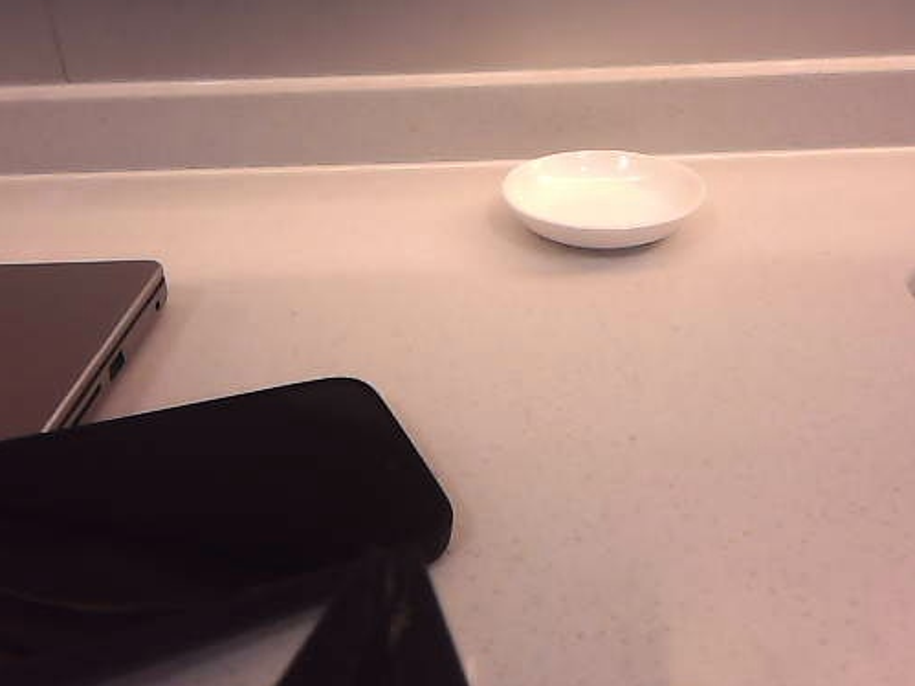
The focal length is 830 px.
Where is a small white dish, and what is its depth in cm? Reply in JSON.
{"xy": [606, 197], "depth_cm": 44.7}
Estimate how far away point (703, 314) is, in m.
0.350
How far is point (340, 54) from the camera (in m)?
0.502
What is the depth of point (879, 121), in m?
0.511
